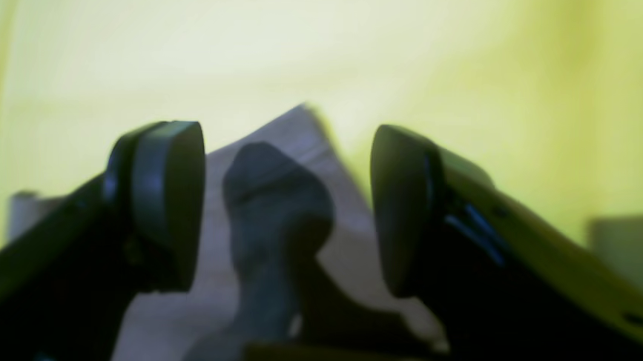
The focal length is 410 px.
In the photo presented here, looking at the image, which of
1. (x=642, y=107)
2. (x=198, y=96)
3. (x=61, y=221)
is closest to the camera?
(x=61, y=221)

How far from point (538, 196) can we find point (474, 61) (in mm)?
41

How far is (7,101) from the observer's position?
0.19 meters

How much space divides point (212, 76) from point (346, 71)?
52 millimetres

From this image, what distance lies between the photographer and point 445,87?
123 mm

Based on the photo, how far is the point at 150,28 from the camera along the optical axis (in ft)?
0.53

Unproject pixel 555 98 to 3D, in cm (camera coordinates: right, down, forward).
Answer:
(6.2, -2.2, 11.4)

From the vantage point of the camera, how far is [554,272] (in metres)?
0.07

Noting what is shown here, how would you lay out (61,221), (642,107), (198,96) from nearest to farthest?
(61,221) < (642,107) < (198,96)

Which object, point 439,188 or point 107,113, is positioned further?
point 107,113

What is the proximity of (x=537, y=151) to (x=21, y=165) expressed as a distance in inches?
8.46

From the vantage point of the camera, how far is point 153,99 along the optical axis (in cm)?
15.9

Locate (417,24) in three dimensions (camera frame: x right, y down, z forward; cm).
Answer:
(2.9, -4.8, 12.6)

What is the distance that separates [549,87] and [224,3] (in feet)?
0.37

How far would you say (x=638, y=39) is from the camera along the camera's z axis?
108 millimetres

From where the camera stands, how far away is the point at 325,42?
13.6cm

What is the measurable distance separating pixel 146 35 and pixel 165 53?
0.01m

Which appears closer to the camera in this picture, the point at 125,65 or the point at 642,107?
the point at 642,107

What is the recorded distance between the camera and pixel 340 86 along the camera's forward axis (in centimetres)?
13.3

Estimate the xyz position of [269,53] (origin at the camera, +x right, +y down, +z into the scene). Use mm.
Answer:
(-19, -46, 143)

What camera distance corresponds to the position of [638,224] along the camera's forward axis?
0.11 meters

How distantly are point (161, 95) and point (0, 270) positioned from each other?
11.2 centimetres

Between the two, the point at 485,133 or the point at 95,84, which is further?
the point at 95,84
